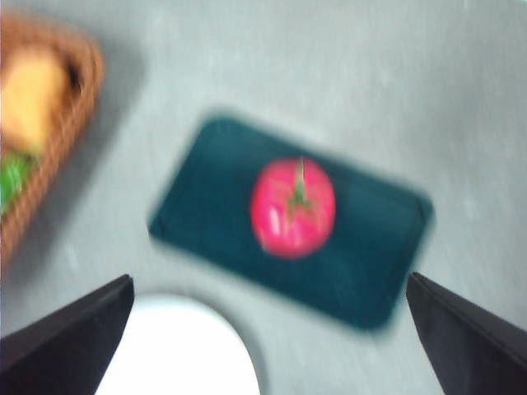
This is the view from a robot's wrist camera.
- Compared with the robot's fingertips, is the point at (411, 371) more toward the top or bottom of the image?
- The point at (411, 371) is closer to the bottom edge than the robot's fingertips.
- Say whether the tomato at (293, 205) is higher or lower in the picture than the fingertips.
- The tomato at (293, 205) is higher in the picture.
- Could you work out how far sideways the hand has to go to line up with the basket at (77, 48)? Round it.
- From here, 18cm to the left.
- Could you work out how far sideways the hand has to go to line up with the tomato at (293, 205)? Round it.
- From here, 2cm to the right.
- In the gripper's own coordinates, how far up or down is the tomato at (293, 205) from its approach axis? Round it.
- It's 5cm down.
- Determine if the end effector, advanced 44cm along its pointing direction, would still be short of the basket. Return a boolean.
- false
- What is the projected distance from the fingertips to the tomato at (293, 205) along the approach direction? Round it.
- Looks like 19cm.
